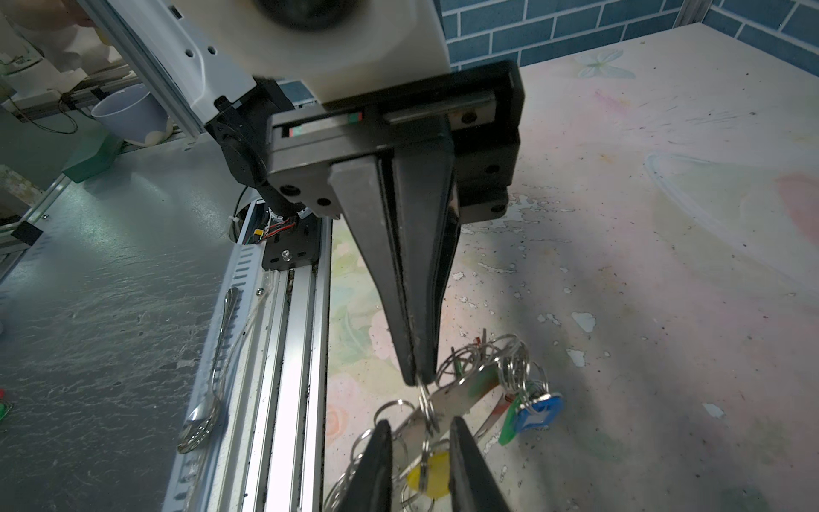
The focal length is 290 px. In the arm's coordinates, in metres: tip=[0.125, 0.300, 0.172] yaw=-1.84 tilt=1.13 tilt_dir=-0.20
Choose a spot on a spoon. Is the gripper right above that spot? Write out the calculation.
Spoon: at (208, 399)
Where the gripper would land: (444, 474)
Offset right in the image ≈ -0.219 m
Offset up in the image ≈ 0.058 m
Image right, in the arm's axes = (cos(yaw), sin(yaw)) = (cos(-1.84), sin(-1.84)) = (-0.266, -0.964)
Image up, in the arm's axes = (-sin(yaw), cos(yaw)) = (0.964, -0.266)
Move = offset right × image right + offset up × image up = -0.219 × (-0.266, -0.964) + 0.058 × (0.964, -0.266) = (0.114, 0.196) m
Target = tip + move = (0.125, 0.300) + (0.114, 0.196) = (0.239, 0.496) m
Length of the move = √(0.114² + 0.196²) = 0.227 m
Lined up (within 0.02 m)? 0.227 ≥ 0.02, so no
